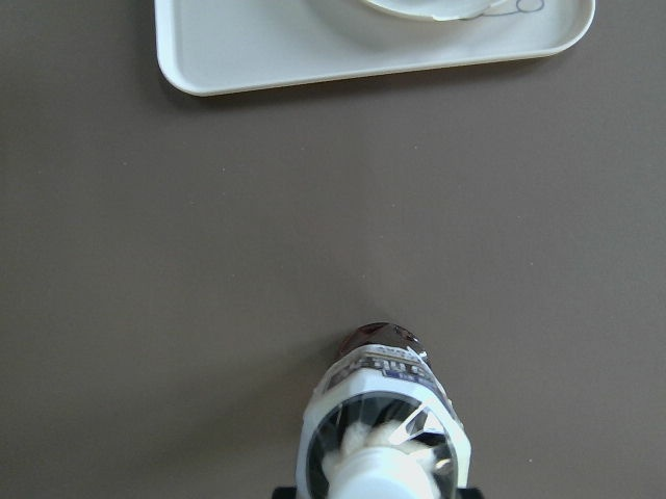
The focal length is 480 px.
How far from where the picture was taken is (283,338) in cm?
34.5

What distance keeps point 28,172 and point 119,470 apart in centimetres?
23.7

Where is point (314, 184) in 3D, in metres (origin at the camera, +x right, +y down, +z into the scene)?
(-0.014, -0.046, 0.347)

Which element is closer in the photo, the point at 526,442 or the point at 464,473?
the point at 464,473

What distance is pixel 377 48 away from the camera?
13.57 inches

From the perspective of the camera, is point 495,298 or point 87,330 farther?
point 87,330

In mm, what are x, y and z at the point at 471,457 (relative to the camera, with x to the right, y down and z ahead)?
(94, 143, 327)

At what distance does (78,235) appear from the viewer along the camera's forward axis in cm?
36.5

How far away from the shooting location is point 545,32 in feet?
1.090

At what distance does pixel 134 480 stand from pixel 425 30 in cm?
38.7

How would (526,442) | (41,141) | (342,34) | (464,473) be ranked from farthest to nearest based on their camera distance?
(41,141), (342,34), (526,442), (464,473)

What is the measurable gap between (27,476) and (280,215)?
275mm

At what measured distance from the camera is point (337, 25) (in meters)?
0.349

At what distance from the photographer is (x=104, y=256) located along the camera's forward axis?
14.25 inches

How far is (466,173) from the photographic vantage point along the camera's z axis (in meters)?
0.336

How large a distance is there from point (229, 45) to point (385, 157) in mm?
144

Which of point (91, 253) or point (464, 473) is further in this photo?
point (91, 253)

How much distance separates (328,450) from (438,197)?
21.1 cm

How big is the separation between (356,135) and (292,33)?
89 millimetres

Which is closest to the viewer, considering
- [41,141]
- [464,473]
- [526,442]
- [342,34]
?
[464,473]

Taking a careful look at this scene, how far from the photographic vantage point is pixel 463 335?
0.331 m

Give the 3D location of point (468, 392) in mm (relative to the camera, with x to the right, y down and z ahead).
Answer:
(92, 99, 329)

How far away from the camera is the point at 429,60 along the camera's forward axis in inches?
13.41
